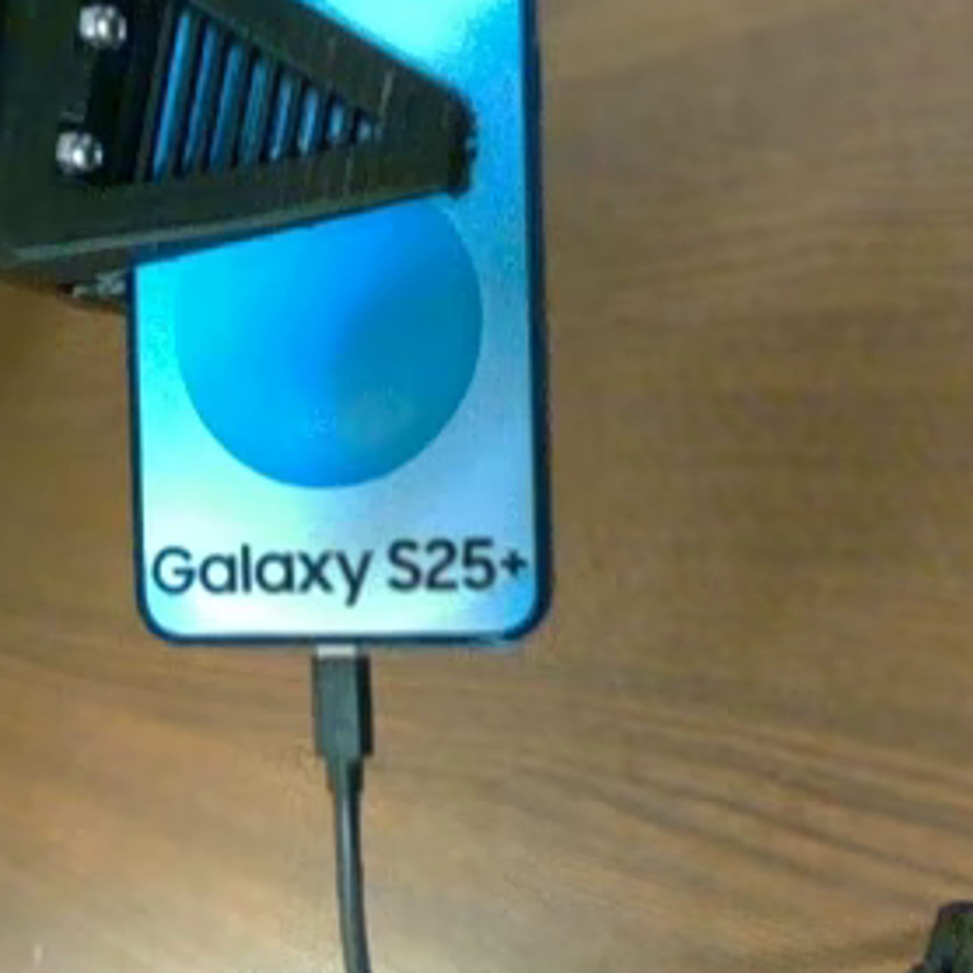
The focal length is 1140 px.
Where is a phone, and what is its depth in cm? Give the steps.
Position in the image: (341, 355)
Endpoints: (139, 280), (541, 269)
Span in pixels = sqrt((541 - 139)^2 + (280 - 269)^2) = 402 px
Real span: about 7.1 cm
Distance = focal length * real span / span in pixels = 1140 * 7.1 / 402 = 20.1 cm
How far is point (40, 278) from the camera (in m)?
0.199
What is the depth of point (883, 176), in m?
0.345
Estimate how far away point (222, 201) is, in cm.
18.5
